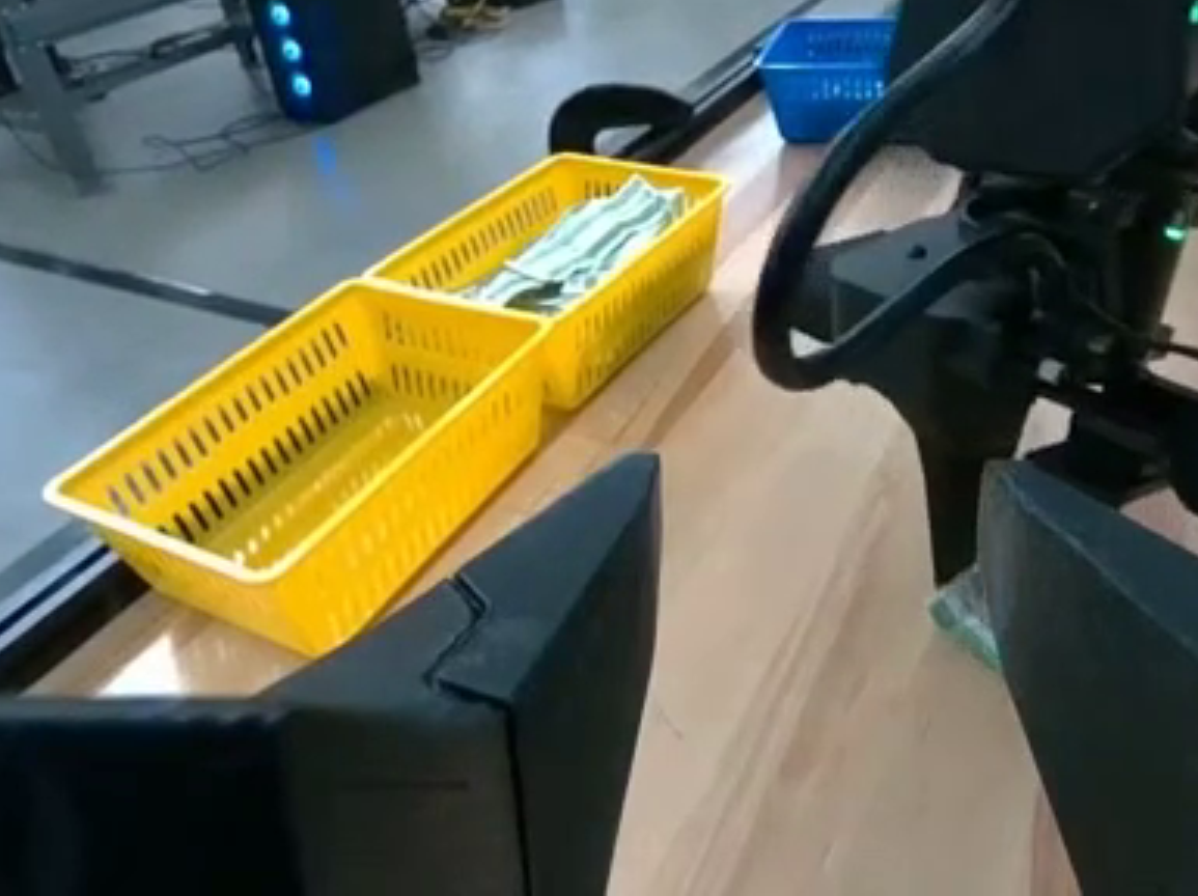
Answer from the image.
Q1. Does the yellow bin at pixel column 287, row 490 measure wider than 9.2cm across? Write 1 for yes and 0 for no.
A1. 1

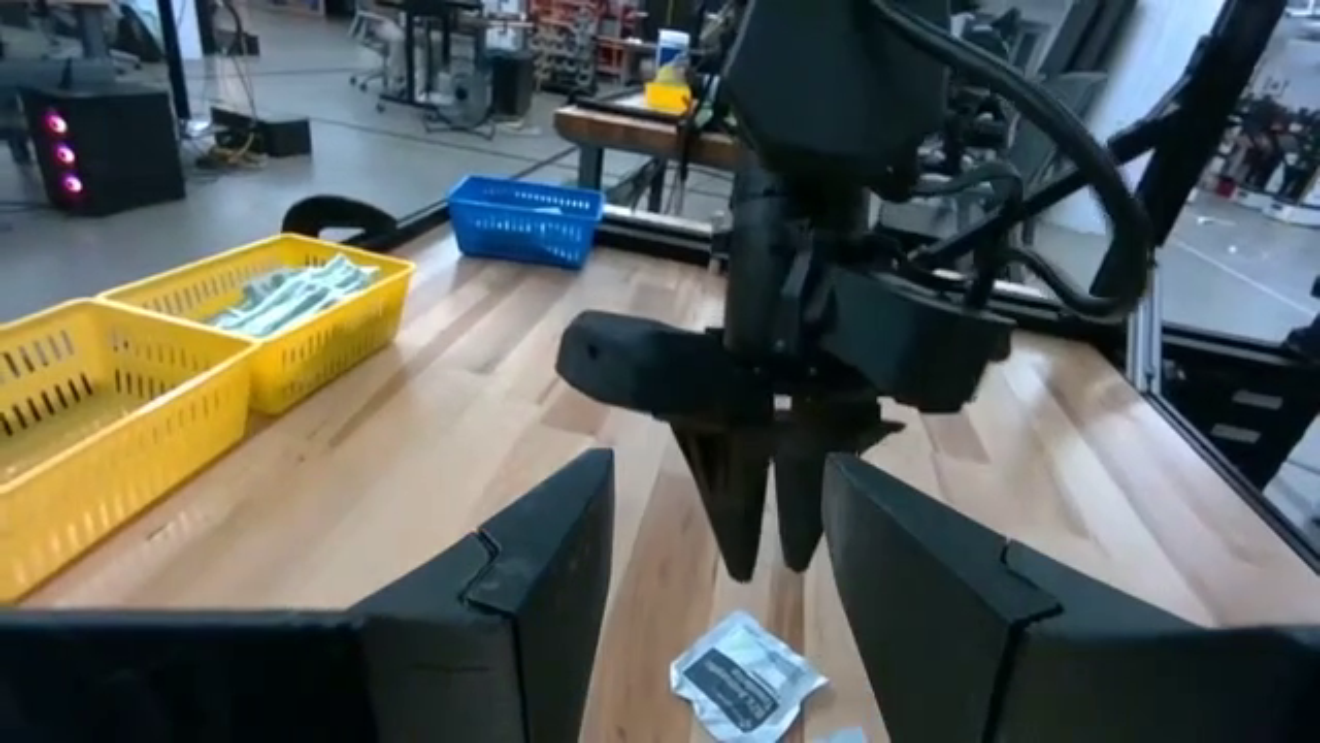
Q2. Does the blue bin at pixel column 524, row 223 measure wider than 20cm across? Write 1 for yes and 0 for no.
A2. 0

